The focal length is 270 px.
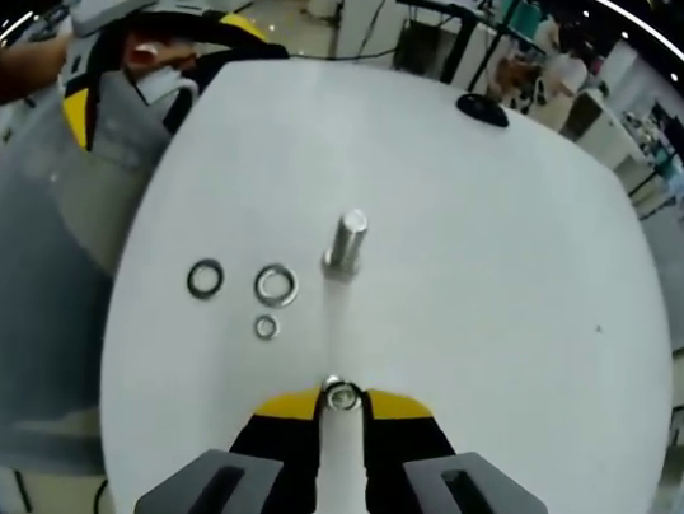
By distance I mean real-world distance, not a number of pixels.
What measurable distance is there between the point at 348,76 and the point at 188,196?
32.3 cm

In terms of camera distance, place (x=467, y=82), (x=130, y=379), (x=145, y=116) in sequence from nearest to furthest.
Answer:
(x=130, y=379)
(x=145, y=116)
(x=467, y=82)

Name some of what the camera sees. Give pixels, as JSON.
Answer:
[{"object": "small washer", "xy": [342, 397]}]

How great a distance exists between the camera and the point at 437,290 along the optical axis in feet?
0.75

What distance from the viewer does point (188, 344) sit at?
179 mm

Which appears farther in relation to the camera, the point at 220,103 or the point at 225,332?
the point at 220,103

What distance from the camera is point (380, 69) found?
41.2cm

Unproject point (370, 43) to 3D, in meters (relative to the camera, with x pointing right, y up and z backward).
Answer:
(0.221, 1.566, -1.512)

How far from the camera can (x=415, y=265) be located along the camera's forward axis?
237 mm

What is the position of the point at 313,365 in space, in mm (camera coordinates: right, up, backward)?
(-21, -81, -188)

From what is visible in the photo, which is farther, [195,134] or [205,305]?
[195,134]

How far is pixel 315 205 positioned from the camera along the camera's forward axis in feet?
0.82

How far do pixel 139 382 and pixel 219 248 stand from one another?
138 mm

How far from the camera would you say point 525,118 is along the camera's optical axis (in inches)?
17.83

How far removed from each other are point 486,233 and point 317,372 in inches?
8.91

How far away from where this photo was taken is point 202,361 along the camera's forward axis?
17.6cm

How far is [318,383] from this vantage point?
18.3 centimetres

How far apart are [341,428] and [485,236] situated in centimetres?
23.8
